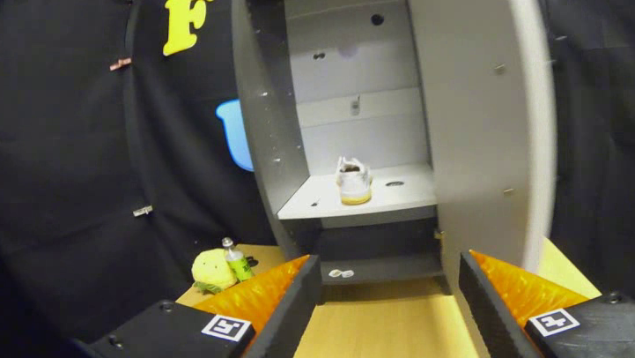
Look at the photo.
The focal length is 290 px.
Operator: Check whether the camera can see a yellowish sole. (Y/N)
Robot: Y
Operator: Locate the tall grey panel shoe cabinet and estimate the distance from the camera (m).
Robot: (x=269, y=99), 0.631 meters
Operator: For pixel (x=393, y=214) and pixel (x=239, y=193), whose distance to the camera is larger?
Robot: pixel (x=239, y=193)
Operator: Answer this for the image: pixel (x=568, y=78) closer to the camera than pixel (x=262, y=11)? (Y/N)
Robot: N
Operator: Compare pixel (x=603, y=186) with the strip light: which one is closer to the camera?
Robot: I can't spot any strip light.
